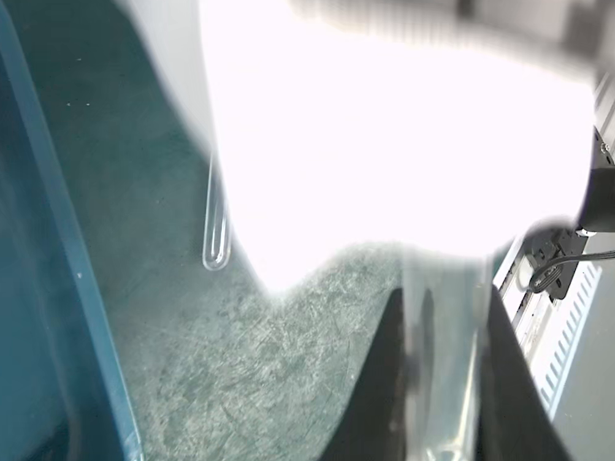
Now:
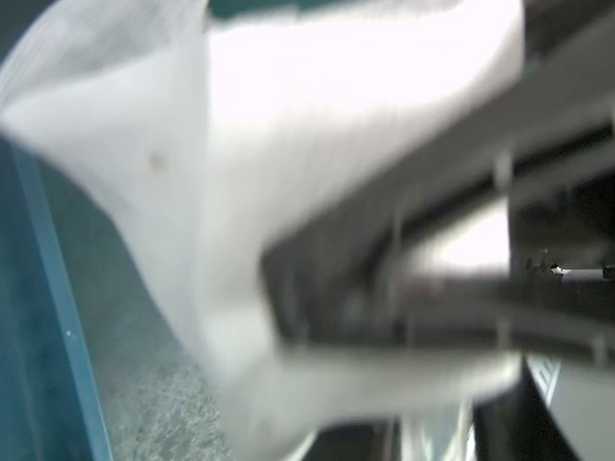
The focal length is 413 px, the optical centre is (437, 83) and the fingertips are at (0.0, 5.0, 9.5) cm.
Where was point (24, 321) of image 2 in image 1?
[41, 264]
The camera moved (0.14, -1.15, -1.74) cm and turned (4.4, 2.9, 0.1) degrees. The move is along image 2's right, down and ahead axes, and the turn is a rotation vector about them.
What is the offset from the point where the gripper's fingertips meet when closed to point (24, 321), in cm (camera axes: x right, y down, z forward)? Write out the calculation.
Same point in image 1: (41, 264)
Lens distortion: small
Corrected for the turn = (41, 264) rotated by (-4.4, -2.9, -0.1) degrees = (-18, 315)
Shift in x = -18 - 24 = -42 px
Pixels from centre = -18 - 437 = -455 px
Depth = (focal length · move right - pixels from centre · move ahead) / shift = (413 · 0.14 - (-455) · (-1.74)) / (-42) = (57.82 - 791.7) / (-42) = -733.88 / (-42) = 17.5 cm
Right of the camera ≈ -17.6 cm
Down from the camera ≈ 9.5 cm
Offset = (right, down, depth) - fingertips = (-17.6, 9.5, 17.5) - (0.0, 5.0, 9.5) = (-17.6, 4.5, 8.0) cm
If I closed now, would that point be between the fingertips? no
